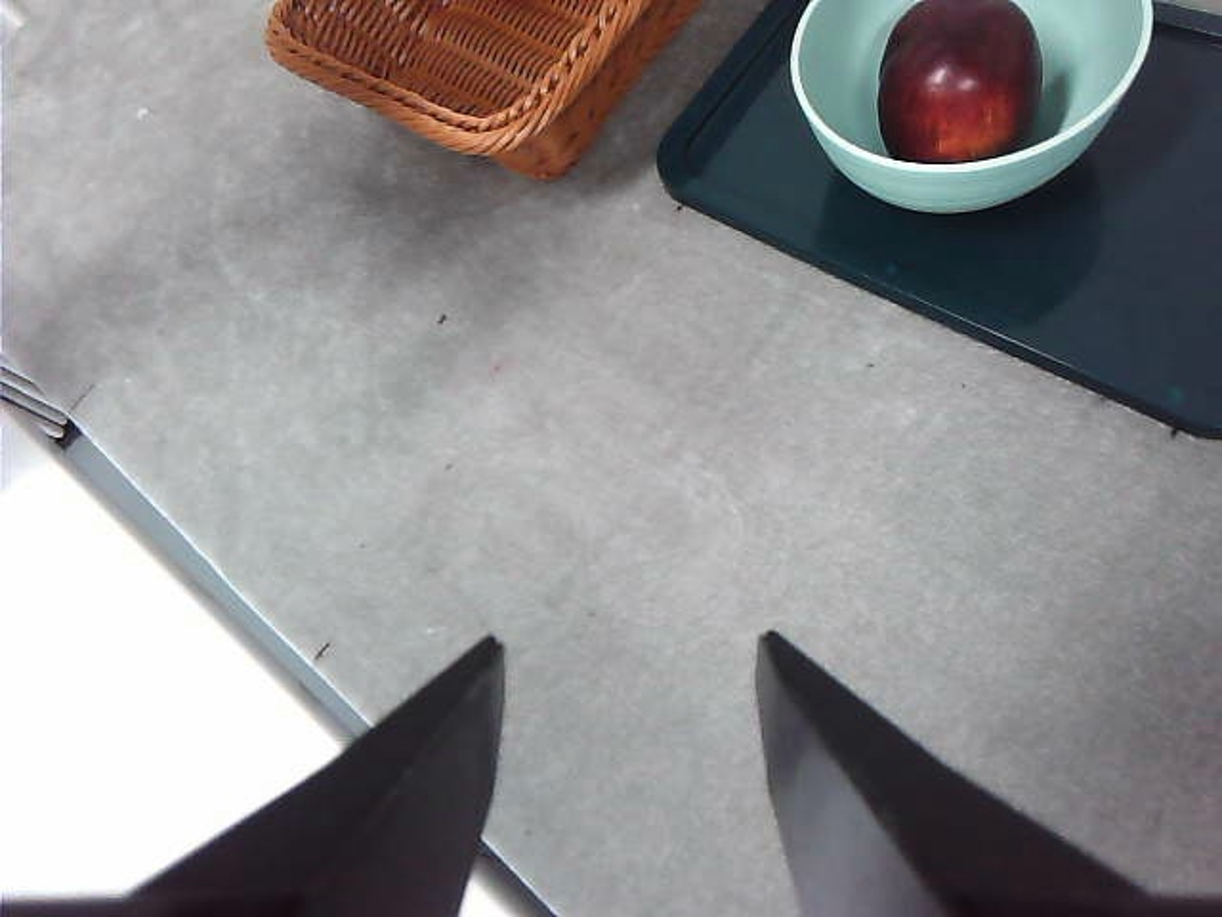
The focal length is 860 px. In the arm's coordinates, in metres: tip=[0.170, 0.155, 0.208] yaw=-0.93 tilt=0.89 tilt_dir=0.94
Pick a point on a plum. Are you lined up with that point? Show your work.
Plum: pixel (959, 79)
Where the gripper would land, going straight down: (820, 796)
Gap right in the image ≈ 0.077 m
Gap up in the image ≈ 0.226 m
Image right, in the arm's axes = (cos(yaw), sin(yaw)) = (cos(-0.93), sin(-0.93)) = (0.598, -0.802)
Image up, in the arm's axes = (-sin(yaw), cos(yaw)) = (0.802, 0.598)
Move = gap right * image right + gap up * image up = 0.077 * (0.598, -0.802) + 0.226 * (0.802, 0.598) = (0.227, 0.073) m
Target = tip + move = (0.170, 0.155) + (0.227, 0.073) = (0.397, 0.228) m
Distance to move = sqrt(0.227^2 + 0.073^2) = 0.238 m
Lined up (within 0.02 m)? 0.238 >= 0.02, so no
